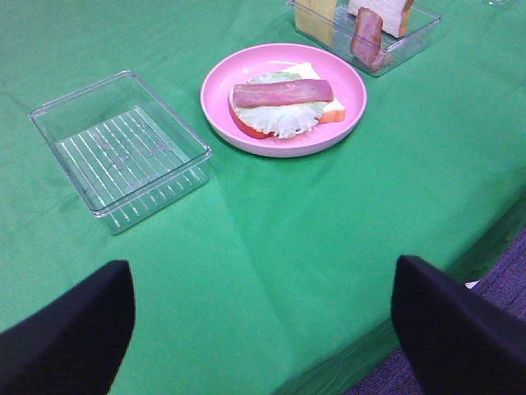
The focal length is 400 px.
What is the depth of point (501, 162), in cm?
47.7
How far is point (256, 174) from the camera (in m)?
0.47
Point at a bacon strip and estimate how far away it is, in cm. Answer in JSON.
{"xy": [298, 90], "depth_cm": 51.4}
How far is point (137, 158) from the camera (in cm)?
48.8
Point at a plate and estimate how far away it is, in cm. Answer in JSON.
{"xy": [251, 62], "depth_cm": 57.9}
